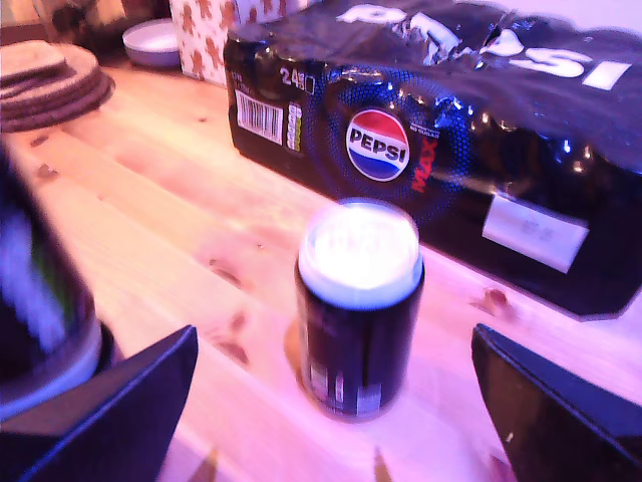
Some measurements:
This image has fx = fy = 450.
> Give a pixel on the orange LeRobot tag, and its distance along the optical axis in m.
orange LeRobot tag not visible
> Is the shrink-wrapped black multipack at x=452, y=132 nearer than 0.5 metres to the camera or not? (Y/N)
Y
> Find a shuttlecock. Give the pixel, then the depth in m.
shuttlecock not found
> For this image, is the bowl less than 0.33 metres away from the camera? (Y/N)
N
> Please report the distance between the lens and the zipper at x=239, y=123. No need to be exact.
not in frame
